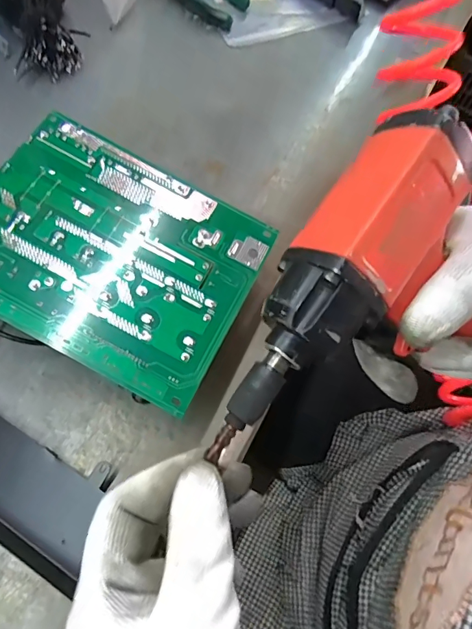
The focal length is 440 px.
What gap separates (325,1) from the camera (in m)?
0.51

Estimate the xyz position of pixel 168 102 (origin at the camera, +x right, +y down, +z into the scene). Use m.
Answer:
(-0.070, -0.217, 0.449)

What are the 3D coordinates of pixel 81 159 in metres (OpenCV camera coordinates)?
(-0.113, -0.113, 0.314)

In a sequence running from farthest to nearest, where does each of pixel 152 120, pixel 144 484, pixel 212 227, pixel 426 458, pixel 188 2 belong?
pixel 188 2
pixel 152 120
pixel 426 458
pixel 212 227
pixel 144 484

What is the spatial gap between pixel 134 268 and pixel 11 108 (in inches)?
10.60

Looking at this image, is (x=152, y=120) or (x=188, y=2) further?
(x=188, y=2)

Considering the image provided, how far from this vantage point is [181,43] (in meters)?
0.49

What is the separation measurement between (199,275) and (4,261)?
127mm

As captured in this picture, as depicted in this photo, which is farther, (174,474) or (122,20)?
(122,20)

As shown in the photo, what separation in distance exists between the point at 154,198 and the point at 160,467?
199 mm

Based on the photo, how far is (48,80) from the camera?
43.8 centimetres

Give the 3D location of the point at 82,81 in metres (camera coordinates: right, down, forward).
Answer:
(-0.161, -0.242, 0.449)

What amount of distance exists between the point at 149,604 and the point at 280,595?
0.882 feet

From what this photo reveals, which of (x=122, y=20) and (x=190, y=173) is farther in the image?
(x=122, y=20)

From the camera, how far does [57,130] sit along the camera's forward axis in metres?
0.32

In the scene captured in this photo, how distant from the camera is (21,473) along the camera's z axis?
287 mm

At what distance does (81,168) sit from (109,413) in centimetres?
18.0

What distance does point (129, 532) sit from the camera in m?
0.17

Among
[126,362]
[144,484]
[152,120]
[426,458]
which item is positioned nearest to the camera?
[144,484]

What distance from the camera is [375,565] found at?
1.099 ft

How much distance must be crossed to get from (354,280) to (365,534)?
262mm

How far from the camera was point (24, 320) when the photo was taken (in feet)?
0.87

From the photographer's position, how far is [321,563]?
0.39m
